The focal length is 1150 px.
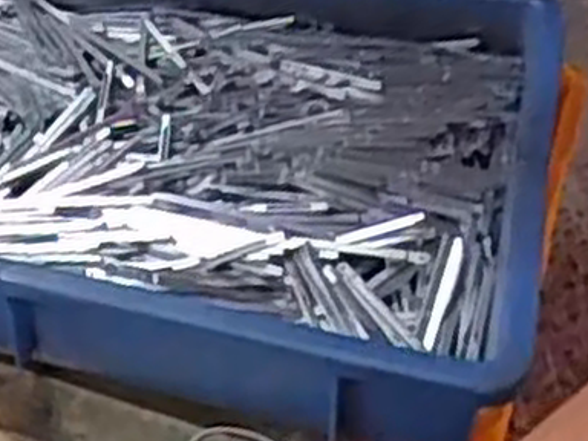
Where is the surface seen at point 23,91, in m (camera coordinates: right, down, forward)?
(-0.155, -0.074, 0.644)

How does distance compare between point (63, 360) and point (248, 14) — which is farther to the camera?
point (248, 14)

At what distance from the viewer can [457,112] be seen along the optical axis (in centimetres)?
60.9

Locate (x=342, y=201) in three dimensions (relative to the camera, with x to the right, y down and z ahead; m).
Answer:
(0.022, -0.010, 0.564)

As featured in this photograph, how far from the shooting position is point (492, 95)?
2.033ft

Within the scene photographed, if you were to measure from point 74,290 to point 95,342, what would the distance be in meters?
0.036

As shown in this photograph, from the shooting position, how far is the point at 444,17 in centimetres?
66.3

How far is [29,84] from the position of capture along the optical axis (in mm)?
645

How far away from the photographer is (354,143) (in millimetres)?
590

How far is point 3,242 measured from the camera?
0.557 meters

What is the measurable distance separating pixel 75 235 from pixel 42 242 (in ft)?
0.056

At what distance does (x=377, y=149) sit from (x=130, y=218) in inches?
5.01

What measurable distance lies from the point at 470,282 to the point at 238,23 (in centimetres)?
21.5

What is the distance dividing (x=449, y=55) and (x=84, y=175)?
209 millimetres

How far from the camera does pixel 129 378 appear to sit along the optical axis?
0.524m

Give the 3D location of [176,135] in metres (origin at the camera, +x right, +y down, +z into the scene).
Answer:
(-0.062, -0.045, 0.604)

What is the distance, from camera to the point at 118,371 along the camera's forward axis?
522 millimetres

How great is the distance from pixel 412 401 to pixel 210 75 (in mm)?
234

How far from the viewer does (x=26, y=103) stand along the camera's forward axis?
2.089ft
